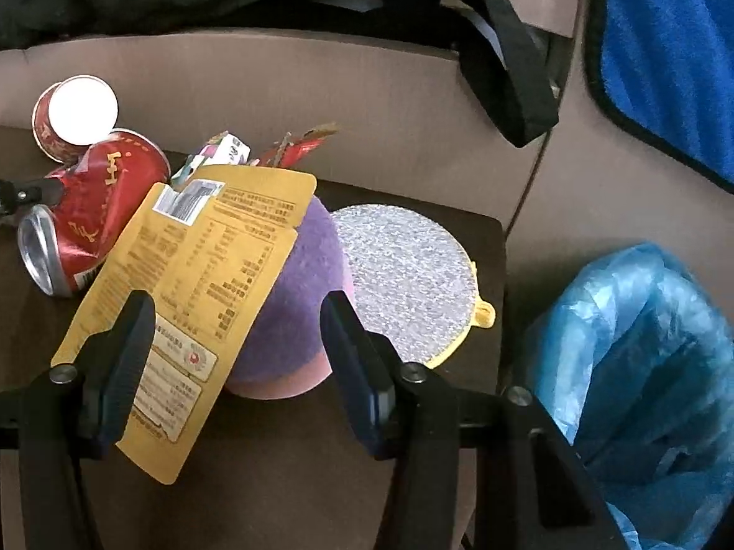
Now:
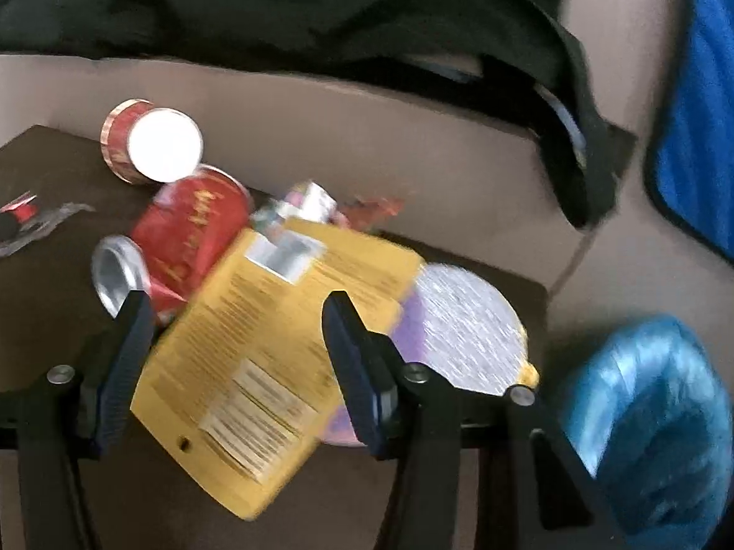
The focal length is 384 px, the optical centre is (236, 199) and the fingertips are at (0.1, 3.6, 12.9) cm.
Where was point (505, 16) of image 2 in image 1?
out of view
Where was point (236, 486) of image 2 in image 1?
[152, 448]
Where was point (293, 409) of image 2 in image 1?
[194, 356]
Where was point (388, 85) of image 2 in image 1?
[296, 26]
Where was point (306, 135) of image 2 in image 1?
[219, 88]
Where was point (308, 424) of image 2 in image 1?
[209, 370]
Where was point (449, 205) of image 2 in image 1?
[373, 139]
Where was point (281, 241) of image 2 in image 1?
[187, 189]
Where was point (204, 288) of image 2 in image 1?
[115, 246]
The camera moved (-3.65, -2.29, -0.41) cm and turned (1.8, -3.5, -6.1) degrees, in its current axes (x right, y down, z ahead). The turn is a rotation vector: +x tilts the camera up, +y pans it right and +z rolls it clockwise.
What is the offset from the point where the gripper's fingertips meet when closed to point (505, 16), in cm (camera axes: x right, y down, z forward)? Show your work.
Match in image 1: out of view, so can't triangulate
Depth: about 12.8 cm
Right of the camera: about 12.3 cm
Down from the camera: about -8.4 cm
Offset = (right, down, depth) - fingertips = (12.3, -8.4, 12.8) - (0.1, 3.6, 12.9) = (12.2, -12.0, -0.1) cm
Between the fingers? no
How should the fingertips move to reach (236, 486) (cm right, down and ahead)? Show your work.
Match in image 1: (152, 448)
Lens distortion: too large to triangulate
Depth: about 13.4 cm
Right of the camera: about 0.0 cm
Down from the camera: about 12.7 cm
Offset = (right, down, depth) - fingertips = (0.0, 12.7, 13.4) - (0.1, 3.6, 12.9) = (-0.1, 9.1, 0.5) cm
Between the fingers? no
